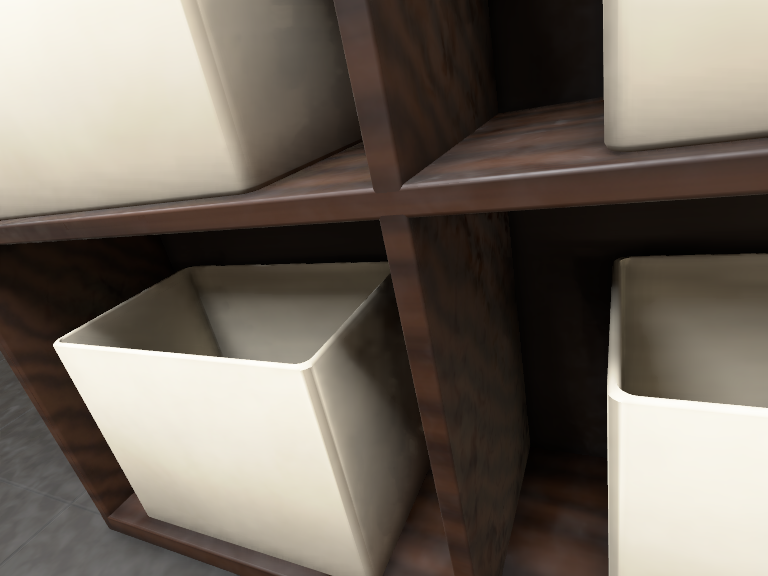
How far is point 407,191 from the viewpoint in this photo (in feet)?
1.10

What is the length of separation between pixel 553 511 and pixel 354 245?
0.50 metres

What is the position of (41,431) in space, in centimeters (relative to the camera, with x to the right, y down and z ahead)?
(-88.8, 37.2, 124.1)

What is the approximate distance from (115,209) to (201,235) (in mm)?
410

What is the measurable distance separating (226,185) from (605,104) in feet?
1.01

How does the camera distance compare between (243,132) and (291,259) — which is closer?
(243,132)

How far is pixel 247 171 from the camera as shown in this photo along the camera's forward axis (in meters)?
0.42

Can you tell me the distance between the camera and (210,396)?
1.929 feet

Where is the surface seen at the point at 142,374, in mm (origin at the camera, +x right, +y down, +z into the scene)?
(-318, 114, 629)

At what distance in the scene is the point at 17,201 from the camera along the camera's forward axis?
22.31 inches

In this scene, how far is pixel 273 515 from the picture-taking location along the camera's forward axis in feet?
2.16

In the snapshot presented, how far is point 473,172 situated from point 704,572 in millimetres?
391

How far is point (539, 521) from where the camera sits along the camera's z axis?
2.247 feet

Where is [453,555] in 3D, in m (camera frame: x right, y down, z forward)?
(0.073, 0.281, 0.502)

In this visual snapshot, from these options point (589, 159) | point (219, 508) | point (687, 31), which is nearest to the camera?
point (687, 31)

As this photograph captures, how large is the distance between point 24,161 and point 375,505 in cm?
58.4

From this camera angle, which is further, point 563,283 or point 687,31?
point 563,283

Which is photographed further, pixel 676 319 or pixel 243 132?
pixel 676 319

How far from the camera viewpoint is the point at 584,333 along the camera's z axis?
681 mm

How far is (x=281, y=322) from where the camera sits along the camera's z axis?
87.3cm

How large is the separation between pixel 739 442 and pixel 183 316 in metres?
0.85

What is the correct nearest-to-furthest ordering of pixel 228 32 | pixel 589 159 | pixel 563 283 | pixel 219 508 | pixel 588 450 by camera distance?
1. pixel 589 159
2. pixel 228 32
3. pixel 563 283
4. pixel 219 508
5. pixel 588 450

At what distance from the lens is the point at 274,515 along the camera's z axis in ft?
2.15
